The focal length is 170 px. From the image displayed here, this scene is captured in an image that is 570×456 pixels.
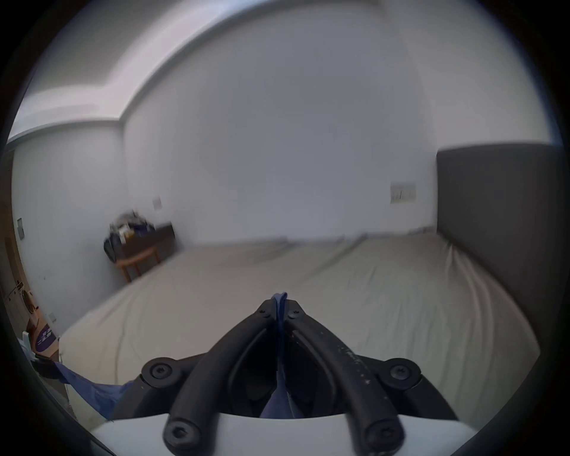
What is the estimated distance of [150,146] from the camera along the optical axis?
4.213 feet

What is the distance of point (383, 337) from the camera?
1.169 feet

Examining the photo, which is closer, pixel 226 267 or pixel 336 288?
pixel 336 288

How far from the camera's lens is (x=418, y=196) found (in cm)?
83.8

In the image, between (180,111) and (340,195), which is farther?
(180,111)

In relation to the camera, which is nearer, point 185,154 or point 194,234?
point 185,154

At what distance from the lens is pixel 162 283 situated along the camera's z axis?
2.923ft

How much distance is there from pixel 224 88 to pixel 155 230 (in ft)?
4.702

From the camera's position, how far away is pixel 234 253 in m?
1.223

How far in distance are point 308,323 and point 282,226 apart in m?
1.076

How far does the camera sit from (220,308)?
623 mm

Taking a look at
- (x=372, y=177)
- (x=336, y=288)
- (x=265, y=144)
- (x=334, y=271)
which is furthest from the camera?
(x=265, y=144)

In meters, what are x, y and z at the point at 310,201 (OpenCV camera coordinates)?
(0.159, -0.170, 1.052)

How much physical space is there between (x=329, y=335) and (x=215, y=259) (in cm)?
125.6

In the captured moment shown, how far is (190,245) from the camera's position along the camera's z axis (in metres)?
1.468

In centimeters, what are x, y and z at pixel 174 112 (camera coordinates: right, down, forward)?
(-103.3, -108.1, 109.8)

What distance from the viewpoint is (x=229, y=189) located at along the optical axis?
1.178 meters

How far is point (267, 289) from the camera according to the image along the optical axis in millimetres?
727

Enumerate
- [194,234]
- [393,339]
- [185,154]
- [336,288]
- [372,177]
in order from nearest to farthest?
[393,339]
[336,288]
[372,177]
[185,154]
[194,234]

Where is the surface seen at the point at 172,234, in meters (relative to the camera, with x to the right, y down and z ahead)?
(-1.188, 0.058, 1.525)

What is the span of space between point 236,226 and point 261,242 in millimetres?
235

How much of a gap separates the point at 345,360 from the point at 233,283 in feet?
2.798

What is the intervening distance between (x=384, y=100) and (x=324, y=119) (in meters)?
0.424
